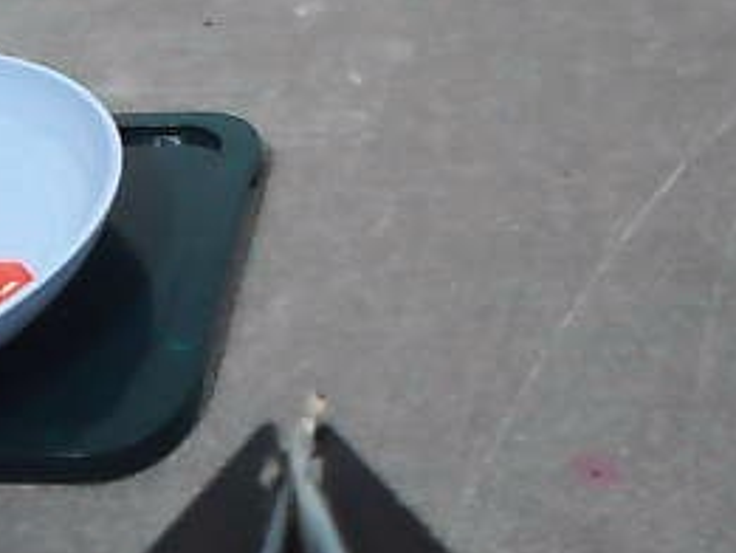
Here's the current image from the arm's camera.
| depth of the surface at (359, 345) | 0.33 m |
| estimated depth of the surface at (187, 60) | 0.48 m |
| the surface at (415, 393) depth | 0.32 m |
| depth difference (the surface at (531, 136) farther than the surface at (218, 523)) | 0.31 m |
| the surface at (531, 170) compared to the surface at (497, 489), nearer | The surface at (497, 489) |
